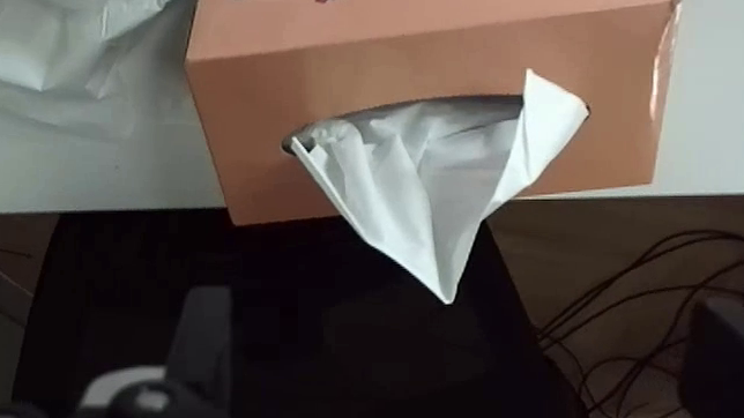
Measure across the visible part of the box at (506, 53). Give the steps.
Real size ~ 23.2 cm
Edges: (194, 100), (675, 28)
Apparent size = sqrt((675 - 194)**2 + (100 - 28)**2) = 486 px
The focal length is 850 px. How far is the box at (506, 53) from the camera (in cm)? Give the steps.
Distance = focal length * real size / apparent size = 850 * 23.2 / 486 = 40.6 cm
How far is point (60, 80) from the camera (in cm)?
50.4
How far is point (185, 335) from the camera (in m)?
0.136
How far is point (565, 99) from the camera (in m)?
0.372
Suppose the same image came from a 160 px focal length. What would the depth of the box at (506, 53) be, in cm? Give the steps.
Distance = focal length * real size / apparent size = 160 * 23.2 / 486 = 7.6 cm
